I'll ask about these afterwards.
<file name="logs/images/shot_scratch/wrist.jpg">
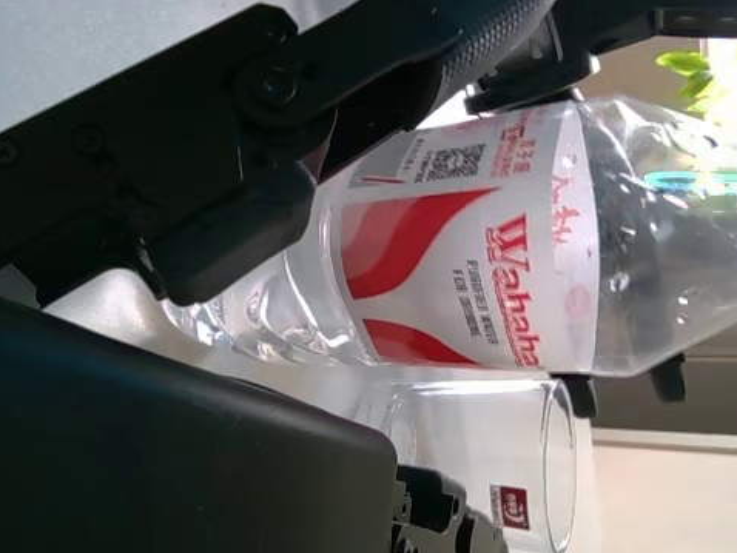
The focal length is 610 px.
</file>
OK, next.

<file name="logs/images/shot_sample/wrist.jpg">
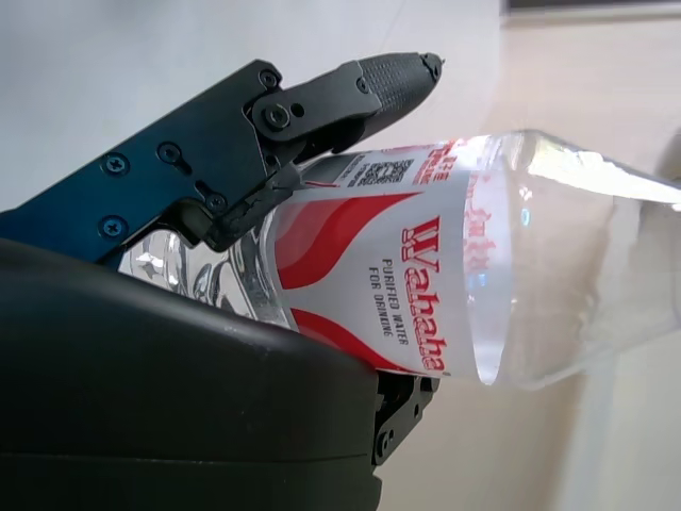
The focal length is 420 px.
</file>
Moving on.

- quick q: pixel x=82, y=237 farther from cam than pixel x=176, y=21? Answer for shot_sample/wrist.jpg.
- No.
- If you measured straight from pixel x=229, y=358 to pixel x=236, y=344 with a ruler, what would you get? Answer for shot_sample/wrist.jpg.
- 0.002 m.
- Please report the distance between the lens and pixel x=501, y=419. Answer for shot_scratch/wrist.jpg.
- 0.262 m.
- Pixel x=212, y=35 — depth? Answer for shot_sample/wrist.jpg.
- 0.265 m.
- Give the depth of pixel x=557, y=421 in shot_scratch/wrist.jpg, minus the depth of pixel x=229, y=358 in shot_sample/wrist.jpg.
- 0.207 m.
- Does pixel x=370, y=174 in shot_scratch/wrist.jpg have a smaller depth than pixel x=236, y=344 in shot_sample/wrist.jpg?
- No.
